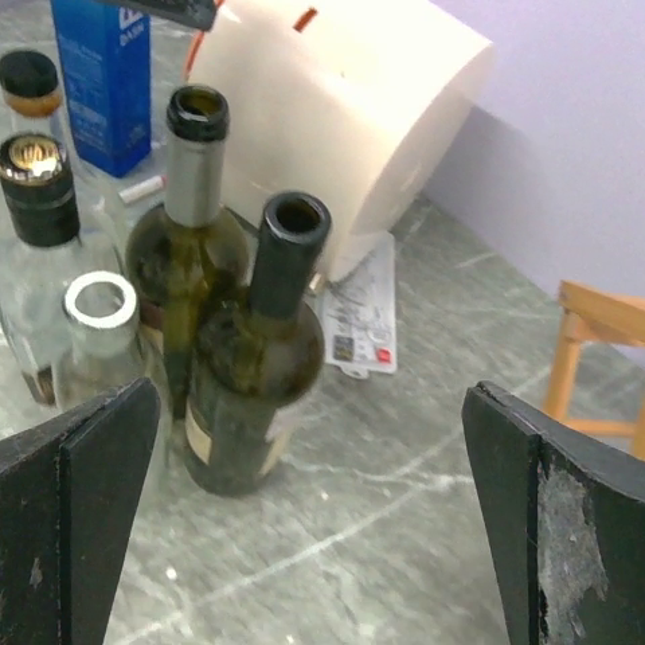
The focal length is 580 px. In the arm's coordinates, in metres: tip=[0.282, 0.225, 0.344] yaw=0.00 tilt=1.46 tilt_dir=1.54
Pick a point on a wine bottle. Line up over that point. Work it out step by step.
Wine bottle: pixel (257, 362)
Going straight down, the gripper lands at: (209, 595)
Offset right in the picture ≈ -0.001 m
Offset up in the picture ≈ 0.081 m
Picture right, in the arm's axes = (cos(yaw), sin(yaw)) = (cos(0.00), sin(0.00)) = (1.000, 0.000)
Picture up, in the arm's axes = (-sin(yaw), cos(yaw)) = (0.000, 1.000)
Move = offset right × picture right + offset up × picture up = -0.001 × (1.000, 0.000) + 0.081 × (0.000, 1.000) = (-0.001, 0.081) m
Target = tip + move = (0.282, 0.225) + (-0.001, 0.081) = (0.281, 0.306) m
Length of the move = √((-0.001)² + 0.081²) = 0.081 m
Lined up before the move (within 0.02 m)? 0.081 ≥ 0.02, so no
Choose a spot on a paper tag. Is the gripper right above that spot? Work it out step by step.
Paper tag: pixel (359, 325)
Going straight down, the gripper lands at: (209, 595)
Offset right in the picture ≈ 0.116 m
Offset up in the picture ≈ 0.246 m
Picture right, in the arm's axes = (cos(yaw), sin(yaw)) = (cos(0.00), sin(0.00)) = (1.000, 0.000)
Picture up, in the arm's axes = (-sin(yaw), cos(yaw)) = (0.000, 1.000)
Move = offset right × picture right + offset up × picture up = 0.116 × (1.000, 0.000) + 0.246 × (0.000, 1.000) = (0.116, 0.246) m
Target = tip + move = (0.282, 0.225) + (0.116, 0.246) = (0.398, 0.471) m
Length of the move = √(0.116² + 0.246²) = 0.272 m
Lined up (within 0.02 m)? 0.272 ≥ 0.02, so no
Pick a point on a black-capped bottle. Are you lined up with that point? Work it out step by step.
Black-capped bottle: pixel (51, 251)
Going straight down, the gripper lands at: (209, 595)
Offset right in the picture ≈ -0.104 m
Offset up in the picture ≈ 0.111 m
Picture right, in the arm's axes = (cos(yaw), sin(yaw)) = (cos(0.00), sin(0.00)) = (1.000, 0.000)
Picture up, in the arm's axes = (-sin(yaw), cos(yaw)) = (0.000, 1.000)
Move = offset right × picture right + offset up × picture up = -0.104 × (1.000, 0.000) + 0.111 × (0.000, 1.000) = (-0.104, 0.111) m
Target = tip + move = (0.282, 0.225) + (-0.104, 0.111) = (0.178, 0.336) m
Length of the move = √((-0.104)² + 0.111²) = 0.152 m
Lined up (within 0.02 m)? 0.152 ≥ 0.02, so no
